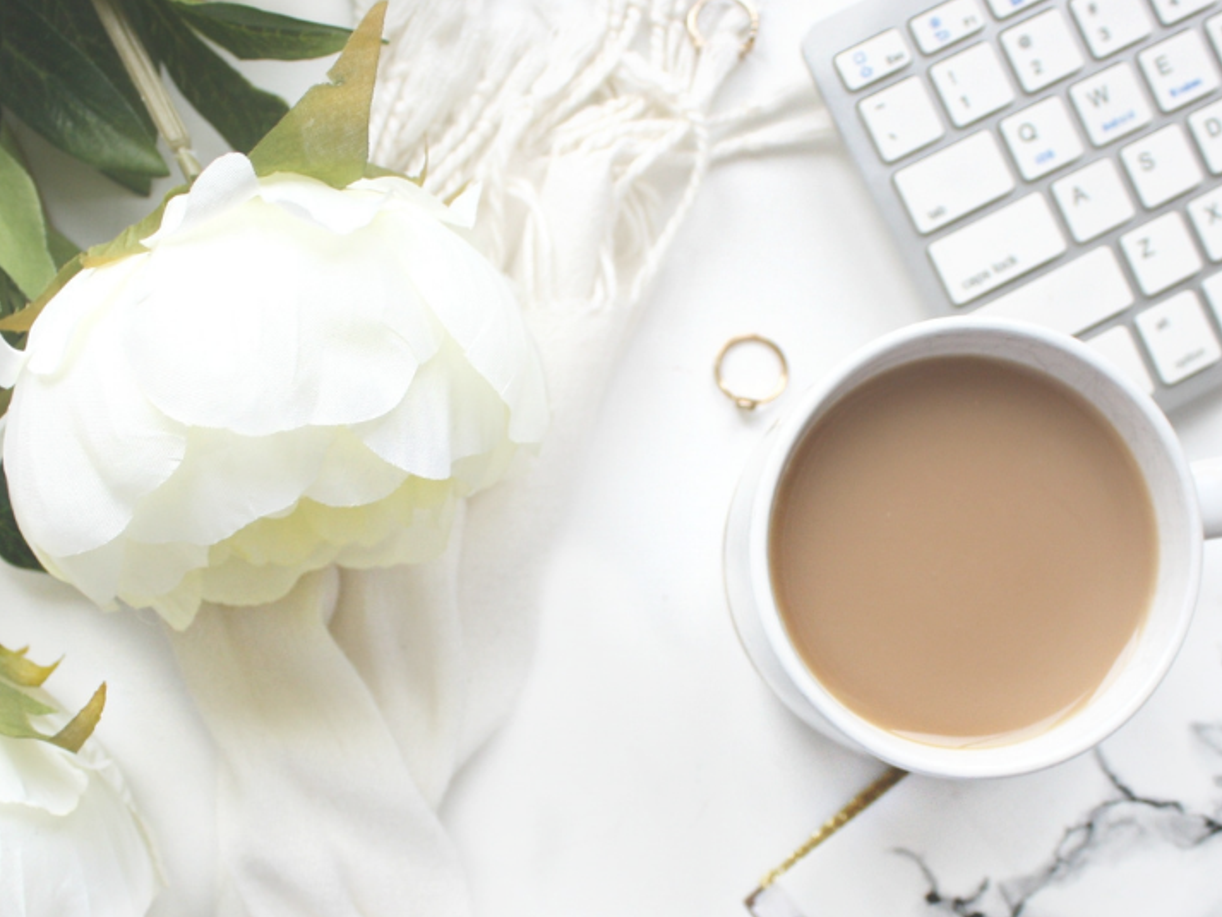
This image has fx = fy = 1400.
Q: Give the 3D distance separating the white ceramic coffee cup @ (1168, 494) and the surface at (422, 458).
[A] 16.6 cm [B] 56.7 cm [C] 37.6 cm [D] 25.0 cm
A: [A] 16.6 cm
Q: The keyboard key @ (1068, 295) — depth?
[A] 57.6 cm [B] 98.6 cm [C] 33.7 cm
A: [C] 33.7 cm
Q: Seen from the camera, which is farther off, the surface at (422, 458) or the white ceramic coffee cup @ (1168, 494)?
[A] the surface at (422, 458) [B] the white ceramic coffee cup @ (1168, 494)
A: [B] the white ceramic coffee cup @ (1168, 494)
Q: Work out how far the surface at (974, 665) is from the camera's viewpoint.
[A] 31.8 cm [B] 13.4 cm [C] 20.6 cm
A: [A] 31.8 cm
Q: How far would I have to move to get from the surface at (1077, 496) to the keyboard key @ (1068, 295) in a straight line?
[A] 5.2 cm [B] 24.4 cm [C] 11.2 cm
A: [A] 5.2 cm
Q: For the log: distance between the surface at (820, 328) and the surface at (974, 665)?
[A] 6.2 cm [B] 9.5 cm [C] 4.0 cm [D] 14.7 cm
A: [B] 9.5 cm
